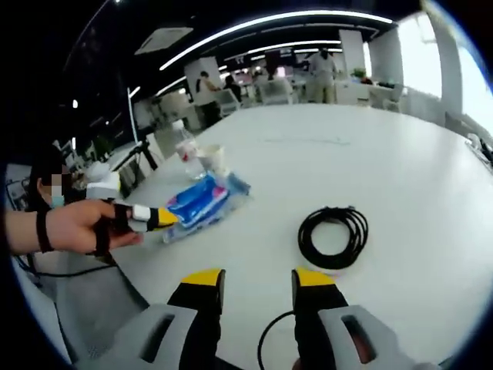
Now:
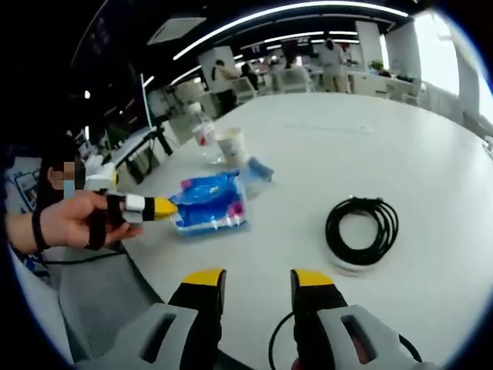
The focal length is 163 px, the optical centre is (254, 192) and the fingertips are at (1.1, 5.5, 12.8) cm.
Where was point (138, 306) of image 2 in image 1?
[129, 314]
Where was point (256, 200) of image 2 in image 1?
[235, 213]
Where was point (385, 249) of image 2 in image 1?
[356, 253]
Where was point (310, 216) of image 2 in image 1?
[284, 226]
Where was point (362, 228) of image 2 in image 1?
[334, 235]
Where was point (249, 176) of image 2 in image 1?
[229, 191]
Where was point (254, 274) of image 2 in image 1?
[237, 280]
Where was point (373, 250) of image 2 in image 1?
[345, 255]
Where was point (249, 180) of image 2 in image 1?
[229, 194]
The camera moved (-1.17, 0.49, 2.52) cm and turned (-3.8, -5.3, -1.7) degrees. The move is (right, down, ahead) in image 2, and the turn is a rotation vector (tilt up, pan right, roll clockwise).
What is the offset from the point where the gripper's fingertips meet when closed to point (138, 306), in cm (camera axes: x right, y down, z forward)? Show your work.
Match in image 1: (129, 314)
Lens distortion: too large to triangulate
Depth by eye ≈ 18.0 cm
Right of the camera ≈ -20.7 cm
Down from the camera ≈ 20.3 cm
Offset = (right, down, depth) − fingertips = (-20.7, 20.3, 18.0) − (1.1, 5.5, 12.8) = (-21.8, 14.8, 5.2) cm
Would closing now pinch that exact spot? no
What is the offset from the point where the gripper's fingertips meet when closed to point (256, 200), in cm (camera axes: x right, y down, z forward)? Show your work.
Match in image 1: (235, 213)
Lens distortion: small
Without the rotation = (235, 213) rotated by (3.8, 5.3, 1.7) degrees = (250, 202)
Parallax in x = 250 − 256 = -6 px, too small to triangulate
Depth by eye ≈ 29.9 cm
Right of the camera = (x − centre x) × depth ÷ focal length = (256 − 254) × 29.9 ÷ 163 = 0.4 cm
Down from the camera = (y − centre y) × depth ÷ focal length = (200 − 192) × 29.9 ÷ 163 = 1.5 cm
Offset = (right, down, depth) − fingertips = (0.4, 1.5, 29.9) − (1.1, 5.5, 12.8) = (-0.7, -4.0, 17.1) cm
Would closing now pinch that exact spot? no
